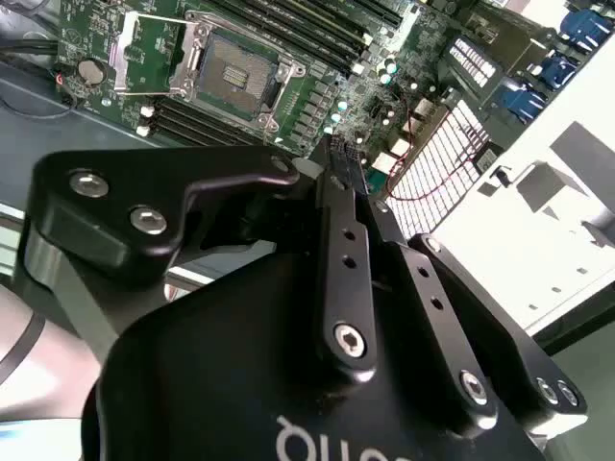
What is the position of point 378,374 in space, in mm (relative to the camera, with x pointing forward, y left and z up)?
(76, -15, -29)

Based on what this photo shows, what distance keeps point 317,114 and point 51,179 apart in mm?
289

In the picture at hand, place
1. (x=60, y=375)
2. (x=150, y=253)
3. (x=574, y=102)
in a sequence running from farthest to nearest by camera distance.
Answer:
(x=60, y=375) > (x=574, y=102) > (x=150, y=253)

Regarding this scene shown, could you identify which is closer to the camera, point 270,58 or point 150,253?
point 150,253

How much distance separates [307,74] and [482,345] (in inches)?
10.73

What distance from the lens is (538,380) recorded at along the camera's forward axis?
89 millimetres

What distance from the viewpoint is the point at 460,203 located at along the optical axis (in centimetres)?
21.3

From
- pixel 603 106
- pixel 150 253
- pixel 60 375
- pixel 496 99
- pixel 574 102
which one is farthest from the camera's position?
pixel 60 375

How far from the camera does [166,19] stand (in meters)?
0.292

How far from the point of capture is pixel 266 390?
6.3 cm

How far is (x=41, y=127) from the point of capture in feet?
1.019

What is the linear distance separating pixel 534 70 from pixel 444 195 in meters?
0.083

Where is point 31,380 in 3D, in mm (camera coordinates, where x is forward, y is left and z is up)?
(393, 286, -158)

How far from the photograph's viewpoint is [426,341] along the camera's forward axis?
8.1cm

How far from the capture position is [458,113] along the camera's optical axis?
282 millimetres

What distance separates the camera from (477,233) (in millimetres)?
440

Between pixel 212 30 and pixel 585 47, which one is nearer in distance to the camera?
pixel 585 47

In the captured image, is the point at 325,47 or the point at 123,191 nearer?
the point at 123,191

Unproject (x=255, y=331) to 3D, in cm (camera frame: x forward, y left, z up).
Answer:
(7.2, 0.9, -1.9)

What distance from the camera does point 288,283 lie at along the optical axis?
0.286 ft

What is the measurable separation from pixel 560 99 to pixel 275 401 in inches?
7.42

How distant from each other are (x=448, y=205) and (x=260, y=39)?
19.7 centimetres

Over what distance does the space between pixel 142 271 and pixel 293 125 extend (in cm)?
29.4
